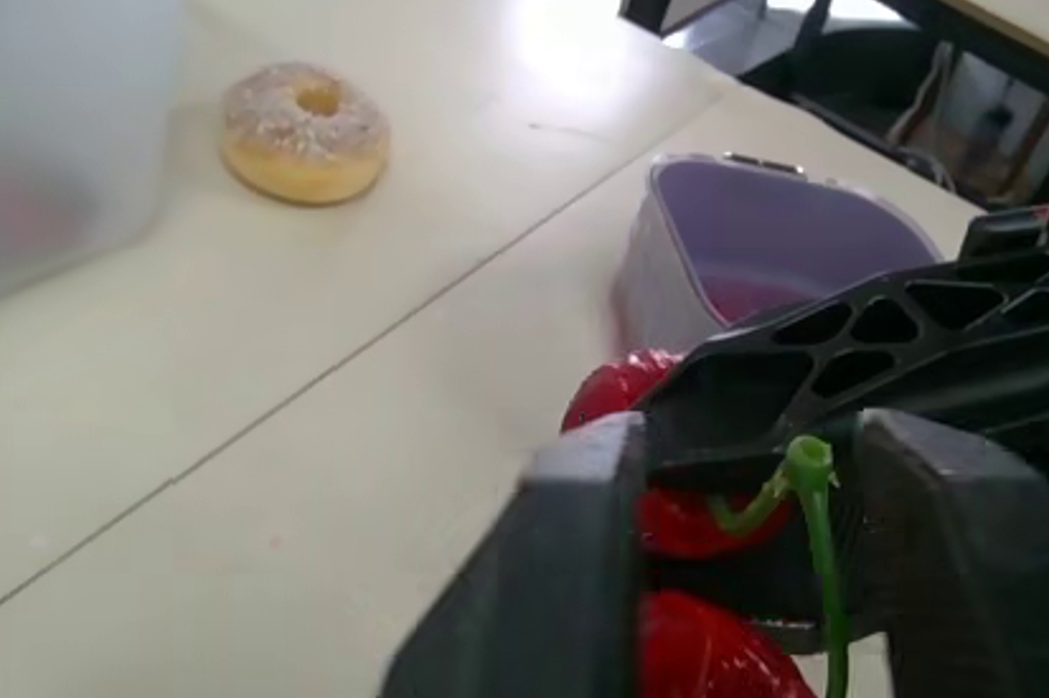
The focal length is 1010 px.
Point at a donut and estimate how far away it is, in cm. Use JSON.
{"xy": [300, 135], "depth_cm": 44.1}
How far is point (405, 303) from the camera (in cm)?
43.2
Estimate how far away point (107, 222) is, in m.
0.38
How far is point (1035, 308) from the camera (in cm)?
12.6
